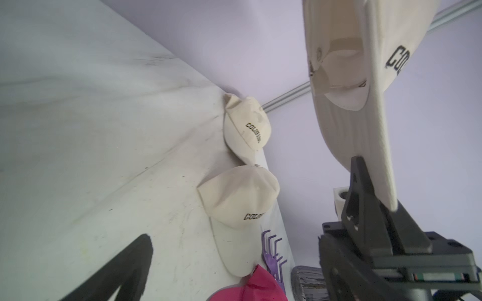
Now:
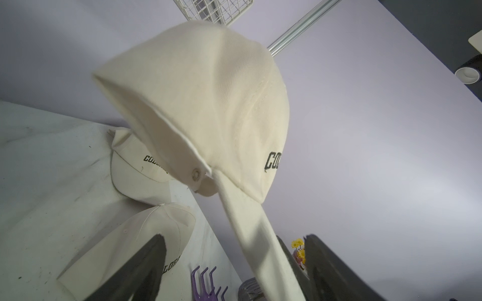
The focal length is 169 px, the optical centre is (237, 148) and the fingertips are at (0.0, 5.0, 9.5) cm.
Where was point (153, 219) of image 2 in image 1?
[254, 174]
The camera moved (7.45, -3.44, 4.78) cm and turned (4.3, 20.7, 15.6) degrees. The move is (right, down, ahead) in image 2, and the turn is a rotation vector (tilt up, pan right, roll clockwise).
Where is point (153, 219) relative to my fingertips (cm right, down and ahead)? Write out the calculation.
Match in image 1: (254, 174)
Lens distortion: small
With the camera's turn undone = (254, 174) rotated by (-4.3, -20.7, -15.6) degrees = (201, 191)
Parallax in x = 201 − 153 = 48 px
Pixels from centre = 201 − 237 = -36 px
Depth = (focal length × move right − pixels from centre × move ahead) ÷ parallax = (169 × 7.45 − (-36) × 4.78) ÷ 48 = (1259.05 − (-172.08)) ÷ 48 = 1431.13 ÷ 48 = 29.8 cm
Right of the camera ≈ -14.8 cm
Down from the camera ≈ 11.8 cm
Offset = (right, down, depth) − fingertips = (-14.8, 11.8, 29.8) − (0.0, 5.0, 9.5) = (-14.8, 6.8, 20.3) cm
Between the fingers? no
